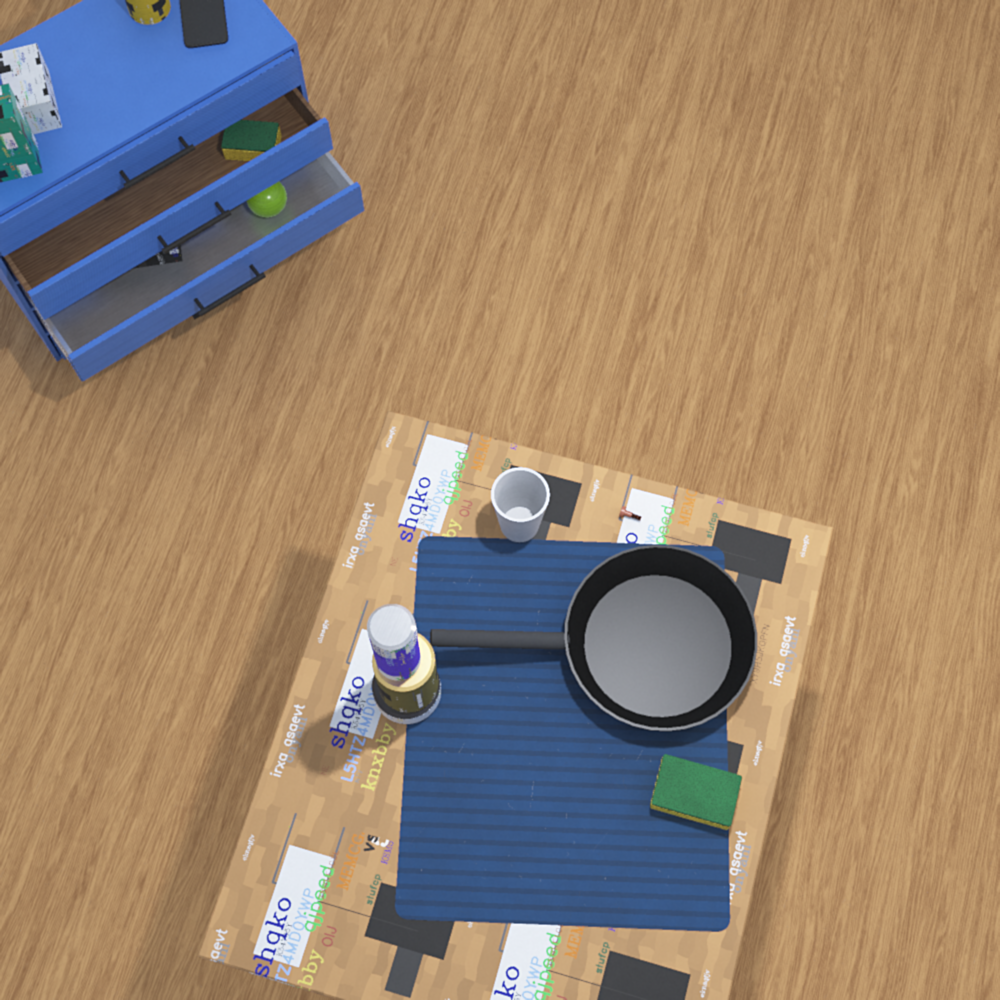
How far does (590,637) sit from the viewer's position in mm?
1923

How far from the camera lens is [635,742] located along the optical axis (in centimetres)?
187.7

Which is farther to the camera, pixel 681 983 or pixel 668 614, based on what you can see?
pixel 668 614

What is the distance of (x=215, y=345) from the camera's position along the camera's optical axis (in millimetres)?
2982

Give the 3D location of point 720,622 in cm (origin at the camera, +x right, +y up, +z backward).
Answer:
(28.1, -15.6, -193.0)

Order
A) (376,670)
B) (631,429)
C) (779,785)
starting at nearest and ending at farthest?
(376,670) < (779,785) < (631,429)

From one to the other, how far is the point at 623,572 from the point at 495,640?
0.648 feet

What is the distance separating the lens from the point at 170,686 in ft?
8.947

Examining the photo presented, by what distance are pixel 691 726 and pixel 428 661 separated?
336 millimetres

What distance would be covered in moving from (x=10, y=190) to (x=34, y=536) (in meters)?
0.660

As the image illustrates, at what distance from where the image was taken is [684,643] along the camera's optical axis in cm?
192.0

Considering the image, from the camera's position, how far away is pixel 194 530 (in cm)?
283.8

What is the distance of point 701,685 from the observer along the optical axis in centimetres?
190.0

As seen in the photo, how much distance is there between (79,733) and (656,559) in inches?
49.67

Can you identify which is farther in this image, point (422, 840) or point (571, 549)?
point (571, 549)

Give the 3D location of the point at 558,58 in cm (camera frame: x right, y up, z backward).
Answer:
(12.5, 94.3, -323.4)

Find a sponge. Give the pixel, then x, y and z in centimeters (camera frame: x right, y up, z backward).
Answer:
(696,792), at (23.7, -35.3, -182.6)

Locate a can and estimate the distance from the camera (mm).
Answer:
[394,641], 1637 mm

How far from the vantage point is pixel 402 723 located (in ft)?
6.170
